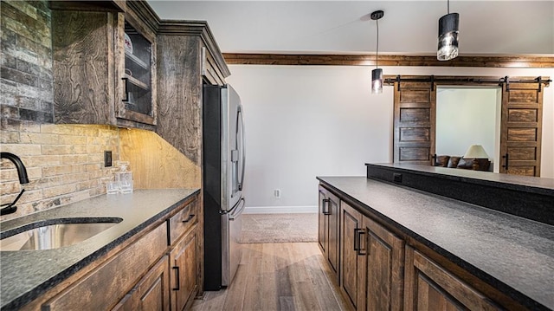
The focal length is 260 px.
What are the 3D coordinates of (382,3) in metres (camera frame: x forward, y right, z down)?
(3.32, 1.33, -1.93)

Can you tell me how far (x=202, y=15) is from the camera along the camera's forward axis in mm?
3377

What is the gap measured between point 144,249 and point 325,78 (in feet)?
13.9

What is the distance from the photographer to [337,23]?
11.9ft

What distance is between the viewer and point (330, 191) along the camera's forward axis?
2367mm

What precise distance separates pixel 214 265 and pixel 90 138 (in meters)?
1.35

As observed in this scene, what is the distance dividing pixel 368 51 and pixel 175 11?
282 centimetres

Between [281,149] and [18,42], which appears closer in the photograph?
[18,42]

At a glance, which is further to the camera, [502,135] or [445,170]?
[502,135]

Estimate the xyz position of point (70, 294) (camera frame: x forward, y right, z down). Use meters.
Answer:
(0.76, -0.59, 0.40)

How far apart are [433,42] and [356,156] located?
6.98 ft

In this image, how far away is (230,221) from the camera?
87.4 inches

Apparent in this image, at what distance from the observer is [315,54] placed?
4480mm

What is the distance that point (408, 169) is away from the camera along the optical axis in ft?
6.89

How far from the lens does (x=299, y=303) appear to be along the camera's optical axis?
206cm

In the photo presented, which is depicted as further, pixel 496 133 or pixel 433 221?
pixel 496 133

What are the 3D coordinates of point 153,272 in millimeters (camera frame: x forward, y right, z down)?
(1305, -613, 581)

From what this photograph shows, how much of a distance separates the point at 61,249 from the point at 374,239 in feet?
4.39

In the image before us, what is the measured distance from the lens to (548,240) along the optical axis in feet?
2.93

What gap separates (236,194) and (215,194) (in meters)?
0.34

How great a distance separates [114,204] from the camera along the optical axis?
1.56 metres

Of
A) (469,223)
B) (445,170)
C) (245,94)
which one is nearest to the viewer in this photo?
(469,223)

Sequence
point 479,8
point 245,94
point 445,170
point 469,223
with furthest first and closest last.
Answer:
point 245,94 > point 479,8 > point 445,170 > point 469,223
